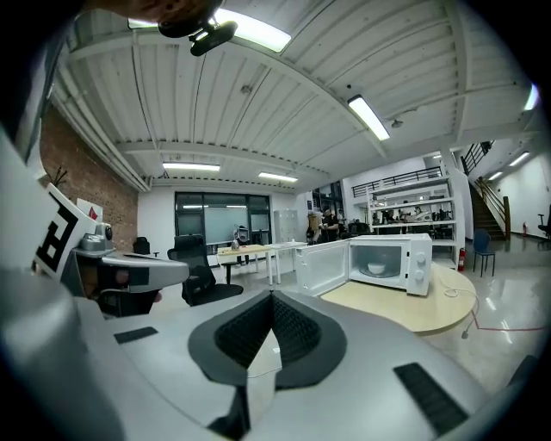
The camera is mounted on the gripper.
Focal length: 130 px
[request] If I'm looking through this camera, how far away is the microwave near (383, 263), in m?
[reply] approximately 0.574 meters
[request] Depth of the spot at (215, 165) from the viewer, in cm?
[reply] approximately 247.3 centimeters
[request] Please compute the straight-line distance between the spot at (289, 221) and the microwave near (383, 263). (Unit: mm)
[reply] approximately 4385 millimeters
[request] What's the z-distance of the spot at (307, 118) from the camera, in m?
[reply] approximately 1.750 meters
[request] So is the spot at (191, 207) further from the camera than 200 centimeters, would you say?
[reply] yes
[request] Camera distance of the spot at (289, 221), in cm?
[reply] approximately 494.1 centimeters
